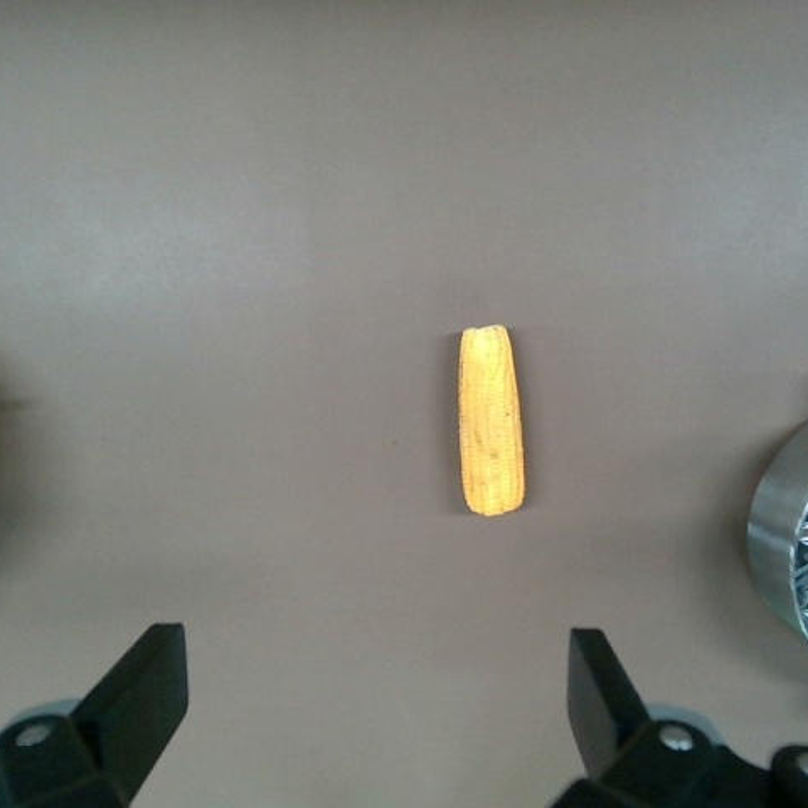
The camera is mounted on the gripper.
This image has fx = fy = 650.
L/R offset to the corn from the tips? Report lengths in cm. Tell me briefly.
Roughly 6.6 cm right.

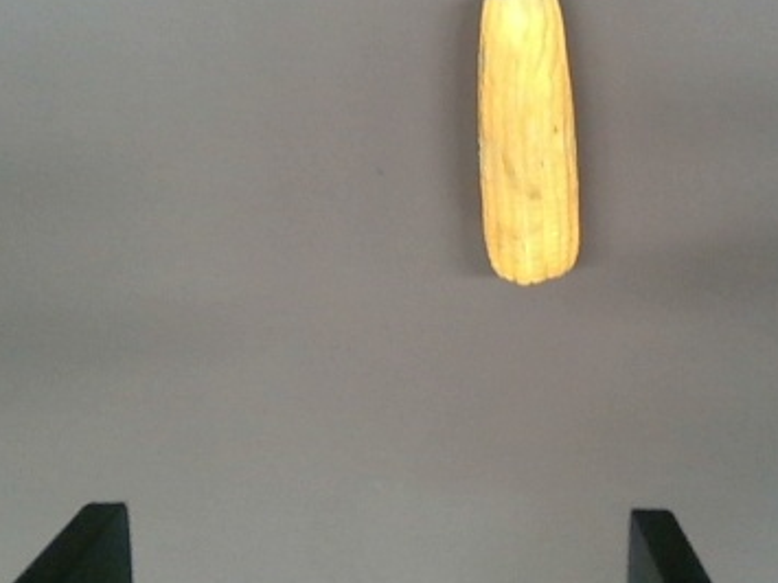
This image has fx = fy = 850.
L/R offset to the corn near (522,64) from the tips? Report lengths in cm. Tell me briefly.
Roughly 5.2 cm right.

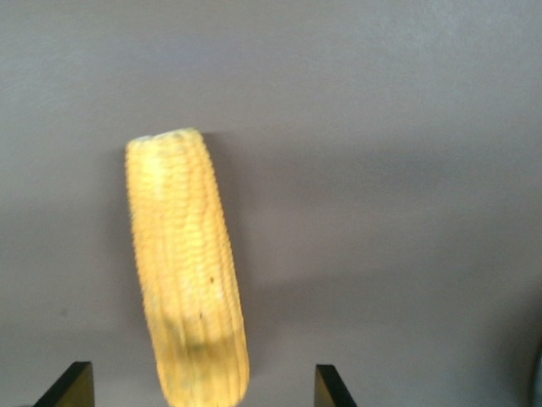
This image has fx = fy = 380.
L/R offset to the corn from the tips? Report lengths in cm. Tell me briefly.
Roughly 1.2 cm left.

